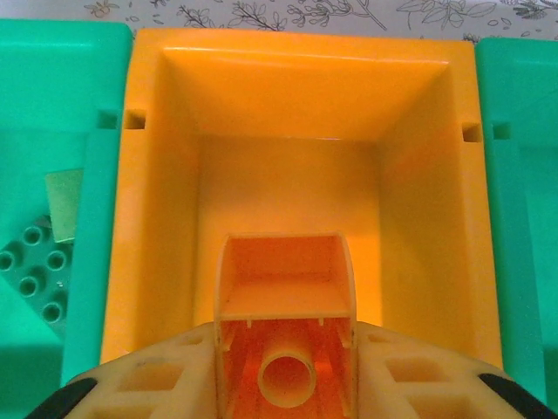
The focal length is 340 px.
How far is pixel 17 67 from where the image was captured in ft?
0.41

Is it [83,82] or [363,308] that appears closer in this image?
[83,82]

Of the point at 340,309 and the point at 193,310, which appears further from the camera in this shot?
the point at 193,310

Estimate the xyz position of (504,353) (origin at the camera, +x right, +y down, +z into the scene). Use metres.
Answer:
(0.069, 0.045, 0.104)

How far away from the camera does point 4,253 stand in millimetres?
152

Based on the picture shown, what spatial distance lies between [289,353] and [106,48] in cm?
11.2

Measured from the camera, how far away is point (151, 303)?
0.363 feet

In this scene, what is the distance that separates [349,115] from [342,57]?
43mm

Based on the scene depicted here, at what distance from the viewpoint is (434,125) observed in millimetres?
129

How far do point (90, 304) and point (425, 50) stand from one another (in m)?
0.14

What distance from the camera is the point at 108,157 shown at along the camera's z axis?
108 mm

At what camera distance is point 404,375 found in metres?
0.07

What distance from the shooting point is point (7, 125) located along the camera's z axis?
0.18 metres

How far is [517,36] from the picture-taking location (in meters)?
0.21

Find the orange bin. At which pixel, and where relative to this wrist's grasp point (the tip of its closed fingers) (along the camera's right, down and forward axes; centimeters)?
[296, 52], offset (0.4, -8.9, 2.3)

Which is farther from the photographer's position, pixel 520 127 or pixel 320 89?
pixel 520 127

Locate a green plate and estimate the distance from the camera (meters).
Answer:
(35, 271), 0.155 meters

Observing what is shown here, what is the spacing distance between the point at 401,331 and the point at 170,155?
12.6 centimetres

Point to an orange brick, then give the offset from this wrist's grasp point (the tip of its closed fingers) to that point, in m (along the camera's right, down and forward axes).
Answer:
(283, 297), offset (-0.001, -0.013, -0.005)

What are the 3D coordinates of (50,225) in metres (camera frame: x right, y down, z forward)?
(-0.108, 0.008, 0.157)
